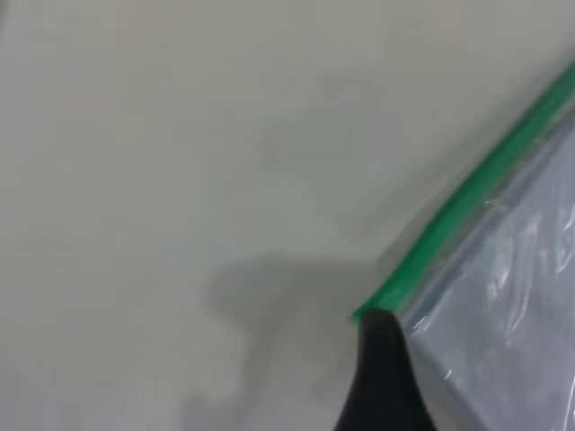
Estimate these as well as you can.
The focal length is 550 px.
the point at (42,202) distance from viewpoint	21 cm.
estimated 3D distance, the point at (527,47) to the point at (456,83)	3 cm.
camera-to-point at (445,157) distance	21 cm.
